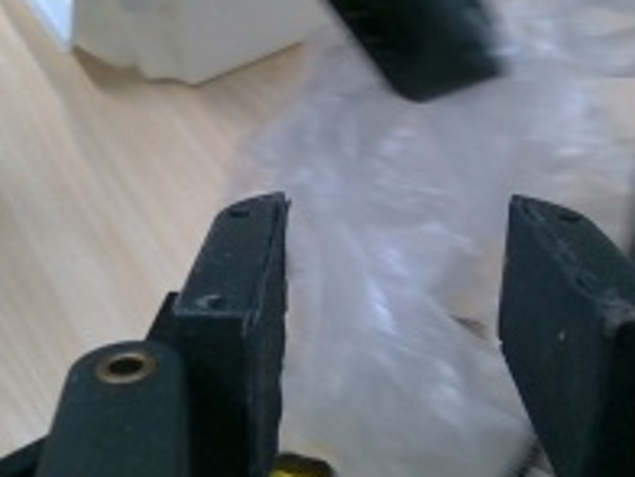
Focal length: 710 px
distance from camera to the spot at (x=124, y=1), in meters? 0.268
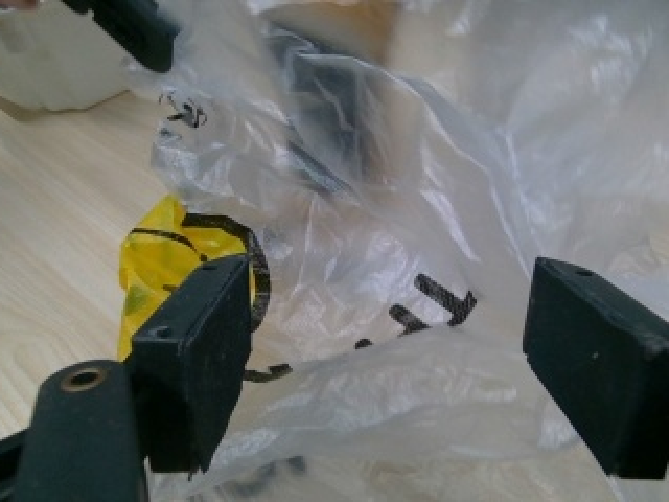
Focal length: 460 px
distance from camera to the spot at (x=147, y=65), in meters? 0.226
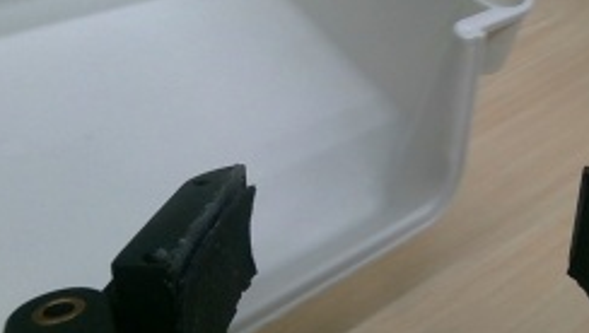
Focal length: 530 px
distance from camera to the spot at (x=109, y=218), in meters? 0.196
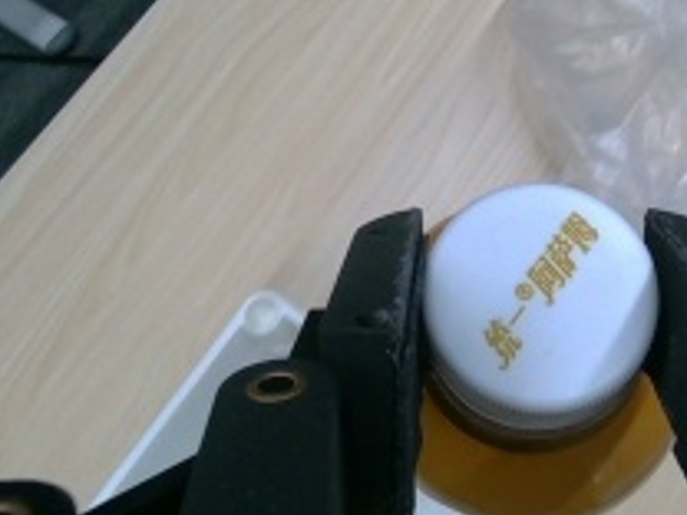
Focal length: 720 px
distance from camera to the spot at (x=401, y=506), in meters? 0.078
